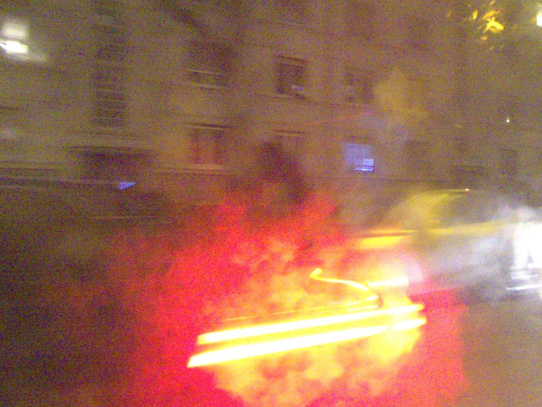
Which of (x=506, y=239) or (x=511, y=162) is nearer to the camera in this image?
(x=506, y=239)

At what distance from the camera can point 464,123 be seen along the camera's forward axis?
24.5 metres

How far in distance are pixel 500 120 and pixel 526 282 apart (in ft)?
69.5

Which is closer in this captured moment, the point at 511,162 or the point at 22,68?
the point at 22,68

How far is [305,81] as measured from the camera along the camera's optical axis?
786 inches

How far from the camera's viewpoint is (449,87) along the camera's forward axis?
2350 cm

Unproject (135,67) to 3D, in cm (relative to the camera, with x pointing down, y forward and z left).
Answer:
(-474, 1726, 479)

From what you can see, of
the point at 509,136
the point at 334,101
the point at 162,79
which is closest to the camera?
the point at 162,79

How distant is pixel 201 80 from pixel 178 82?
878 mm

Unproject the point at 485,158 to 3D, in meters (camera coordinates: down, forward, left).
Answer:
(-2.41, 24.54, -11.95)

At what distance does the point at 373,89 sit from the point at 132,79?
1062 cm

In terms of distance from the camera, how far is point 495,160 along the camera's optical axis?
24904 mm

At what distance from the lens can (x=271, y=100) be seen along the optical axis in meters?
19.2

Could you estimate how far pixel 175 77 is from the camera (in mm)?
17633

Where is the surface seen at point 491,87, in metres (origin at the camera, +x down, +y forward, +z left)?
(-6.28, 24.63, -12.40)

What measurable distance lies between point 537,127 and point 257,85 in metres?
18.3

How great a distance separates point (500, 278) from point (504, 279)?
5 cm

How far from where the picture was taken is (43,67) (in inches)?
627

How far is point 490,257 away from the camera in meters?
6.25

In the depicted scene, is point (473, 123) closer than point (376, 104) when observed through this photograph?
No

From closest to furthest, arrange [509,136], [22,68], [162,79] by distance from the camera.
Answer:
[22,68] → [162,79] → [509,136]

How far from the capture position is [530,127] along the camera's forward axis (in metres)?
26.0

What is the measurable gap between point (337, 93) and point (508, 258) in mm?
15152
